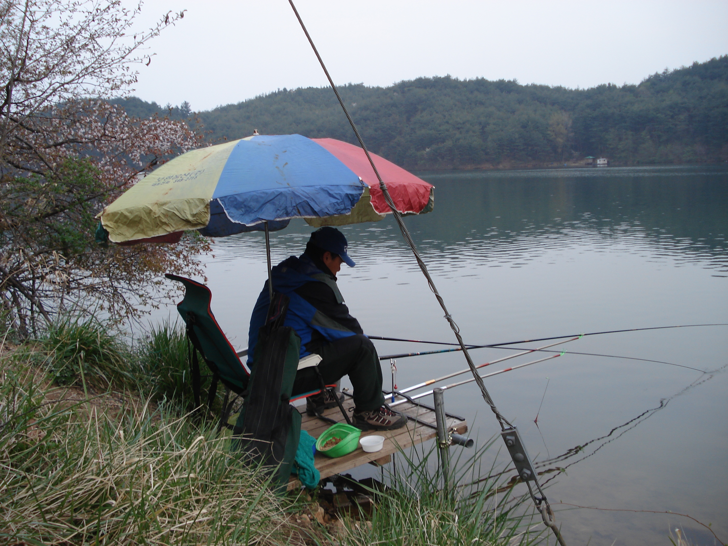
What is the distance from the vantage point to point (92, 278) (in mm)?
6703

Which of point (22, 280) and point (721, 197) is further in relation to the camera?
point (721, 197)

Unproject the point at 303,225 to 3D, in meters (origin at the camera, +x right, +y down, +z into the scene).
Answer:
(-2.92, -2.29, 29.39)

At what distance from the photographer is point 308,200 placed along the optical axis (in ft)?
9.96

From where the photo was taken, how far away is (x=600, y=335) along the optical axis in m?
9.48

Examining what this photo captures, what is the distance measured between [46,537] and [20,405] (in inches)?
27.2

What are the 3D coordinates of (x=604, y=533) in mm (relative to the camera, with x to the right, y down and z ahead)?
(1686, 1826, 4266)

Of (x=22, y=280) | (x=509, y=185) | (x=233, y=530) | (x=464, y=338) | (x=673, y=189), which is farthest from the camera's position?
(x=509, y=185)

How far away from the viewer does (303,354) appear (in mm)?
3613

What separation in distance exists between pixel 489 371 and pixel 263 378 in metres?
5.02

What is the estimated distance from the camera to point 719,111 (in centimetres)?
7881

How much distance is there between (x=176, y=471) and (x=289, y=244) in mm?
18728

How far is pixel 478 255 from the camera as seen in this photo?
1781cm

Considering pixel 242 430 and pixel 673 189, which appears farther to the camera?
pixel 673 189

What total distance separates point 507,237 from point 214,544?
20546 millimetres

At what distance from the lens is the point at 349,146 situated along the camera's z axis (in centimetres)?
396

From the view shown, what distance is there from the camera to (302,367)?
139 inches

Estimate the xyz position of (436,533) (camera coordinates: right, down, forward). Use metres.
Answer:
(0.31, 1.10, 2.56)

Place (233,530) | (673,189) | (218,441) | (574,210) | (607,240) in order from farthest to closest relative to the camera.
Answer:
(673,189)
(574,210)
(607,240)
(218,441)
(233,530)

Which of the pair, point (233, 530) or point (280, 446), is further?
point (280, 446)

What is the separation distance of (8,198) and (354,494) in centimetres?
443

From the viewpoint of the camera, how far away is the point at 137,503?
227 centimetres

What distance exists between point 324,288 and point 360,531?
1.44 meters
